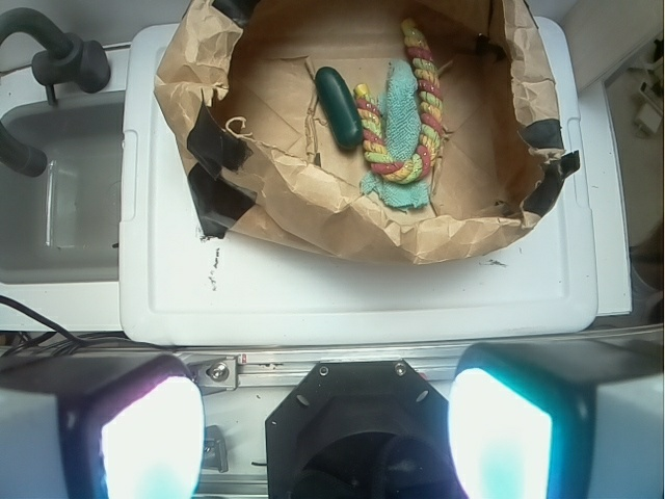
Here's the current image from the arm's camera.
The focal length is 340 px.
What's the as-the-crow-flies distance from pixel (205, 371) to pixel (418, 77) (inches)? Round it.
12 inches
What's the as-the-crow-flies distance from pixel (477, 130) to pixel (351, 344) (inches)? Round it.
9 inches
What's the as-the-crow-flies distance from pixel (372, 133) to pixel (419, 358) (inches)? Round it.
8 inches
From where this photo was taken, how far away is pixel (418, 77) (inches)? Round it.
11 inches
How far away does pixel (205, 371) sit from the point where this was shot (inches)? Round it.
12 inches
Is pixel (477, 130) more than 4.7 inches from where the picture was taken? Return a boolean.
true
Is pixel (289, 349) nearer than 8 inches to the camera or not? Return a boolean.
false
